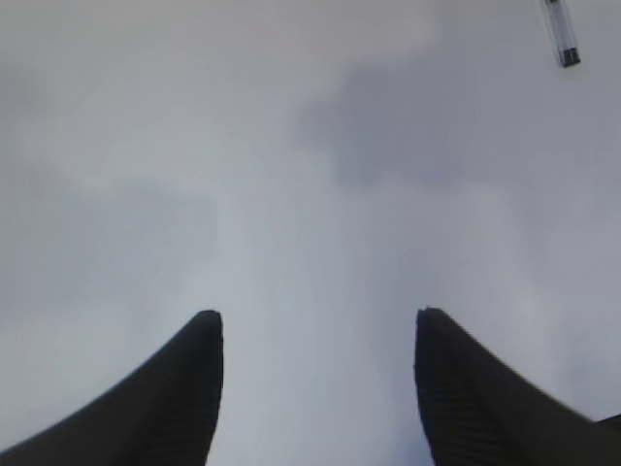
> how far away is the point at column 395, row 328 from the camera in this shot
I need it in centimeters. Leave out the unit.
26.9
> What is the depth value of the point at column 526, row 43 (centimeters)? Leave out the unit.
27.1
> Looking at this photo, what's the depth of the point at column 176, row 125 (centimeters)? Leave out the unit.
26.7
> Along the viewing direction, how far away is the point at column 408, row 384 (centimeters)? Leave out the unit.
26.9
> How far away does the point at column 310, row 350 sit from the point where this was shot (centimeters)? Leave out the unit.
26.8
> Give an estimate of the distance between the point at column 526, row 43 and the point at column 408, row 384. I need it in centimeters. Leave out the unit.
20.3
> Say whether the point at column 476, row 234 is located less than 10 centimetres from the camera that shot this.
no
